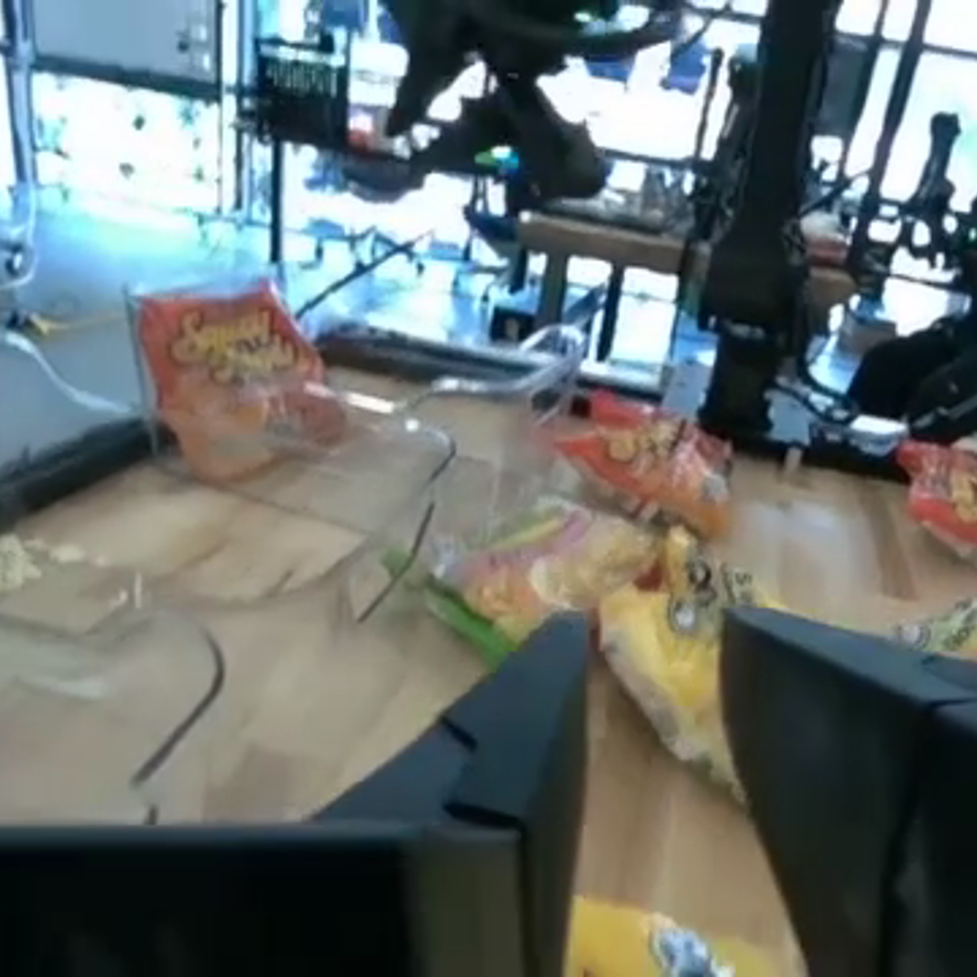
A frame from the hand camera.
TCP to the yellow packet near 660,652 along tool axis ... 21 centimeters.
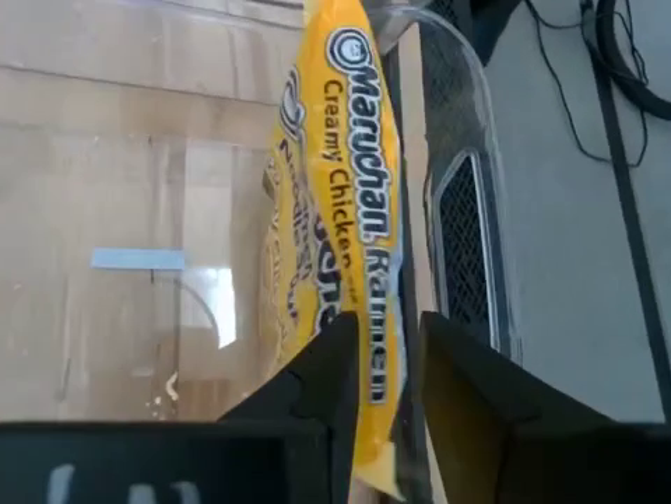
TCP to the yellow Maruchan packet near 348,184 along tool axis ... 2 centimeters.
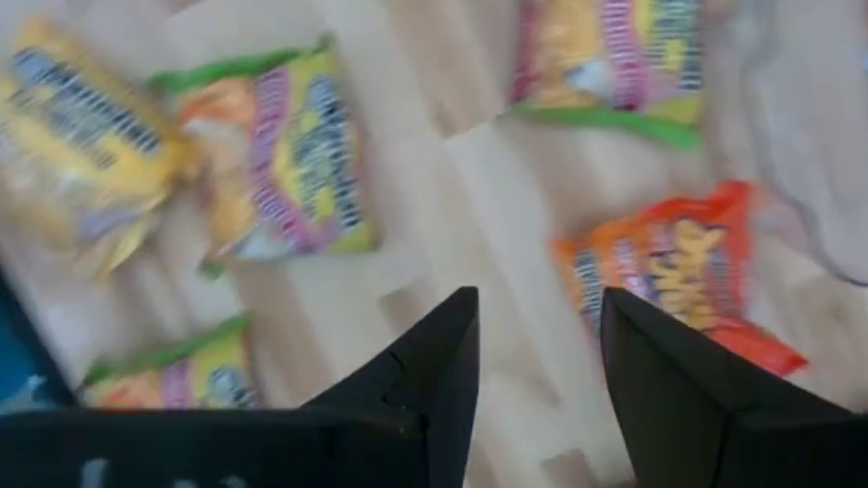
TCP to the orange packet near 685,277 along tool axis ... 17 centimeters.
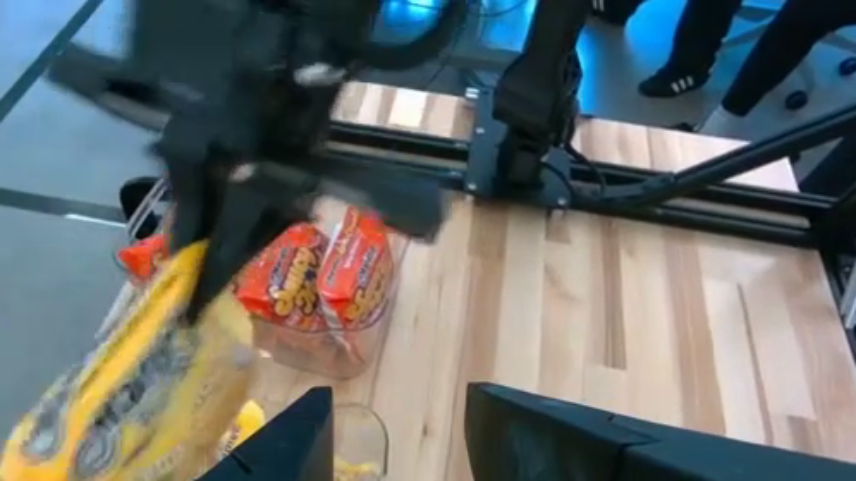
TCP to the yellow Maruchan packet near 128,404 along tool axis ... 10 centimeters.
